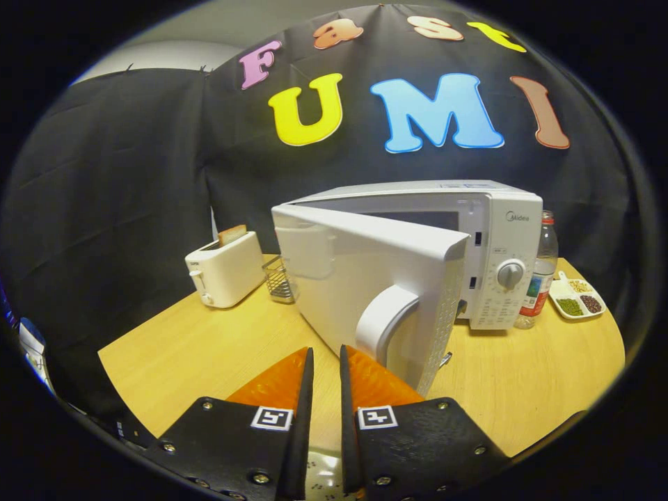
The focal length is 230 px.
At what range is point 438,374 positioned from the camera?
0.786ft

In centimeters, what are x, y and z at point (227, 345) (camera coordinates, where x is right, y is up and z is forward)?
(-20.9, -21.3, 37.8)

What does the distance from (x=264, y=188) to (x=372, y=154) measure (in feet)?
1.45

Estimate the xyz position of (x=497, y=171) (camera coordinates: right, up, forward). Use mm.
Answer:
(441, 251, 467)

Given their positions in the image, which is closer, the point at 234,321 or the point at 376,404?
the point at 376,404

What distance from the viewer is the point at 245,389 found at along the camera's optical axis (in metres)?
0.08

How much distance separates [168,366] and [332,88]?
0.99 m

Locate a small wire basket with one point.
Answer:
(280, 280)

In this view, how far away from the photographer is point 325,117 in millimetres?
636

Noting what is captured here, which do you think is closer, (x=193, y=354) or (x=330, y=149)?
(x=193, y=354)

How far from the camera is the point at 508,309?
254 millimetres

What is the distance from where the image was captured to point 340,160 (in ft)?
2.22

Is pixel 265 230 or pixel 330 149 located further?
pixel 265 230

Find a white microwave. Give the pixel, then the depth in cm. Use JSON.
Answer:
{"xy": [497, 229], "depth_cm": 22.3}

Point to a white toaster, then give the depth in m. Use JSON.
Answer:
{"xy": [225, 269], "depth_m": 0.500}

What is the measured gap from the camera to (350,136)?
62.9 centimetres

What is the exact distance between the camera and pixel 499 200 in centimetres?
20.8

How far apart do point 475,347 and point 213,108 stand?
53.91 inches

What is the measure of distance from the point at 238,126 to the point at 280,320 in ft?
2.96

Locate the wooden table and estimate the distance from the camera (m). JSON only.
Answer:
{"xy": [205, 348], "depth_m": 0.371}

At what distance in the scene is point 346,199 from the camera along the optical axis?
31.2 cm

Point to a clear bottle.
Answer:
[539,271]
